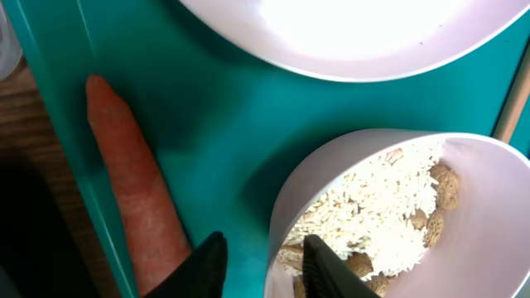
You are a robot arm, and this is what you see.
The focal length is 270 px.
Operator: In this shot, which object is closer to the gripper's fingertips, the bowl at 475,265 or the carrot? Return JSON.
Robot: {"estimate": "carrot"}
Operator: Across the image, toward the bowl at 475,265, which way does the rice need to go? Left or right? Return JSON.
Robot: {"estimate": "right"}
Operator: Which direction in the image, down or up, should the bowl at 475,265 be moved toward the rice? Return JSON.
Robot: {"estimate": "up"}
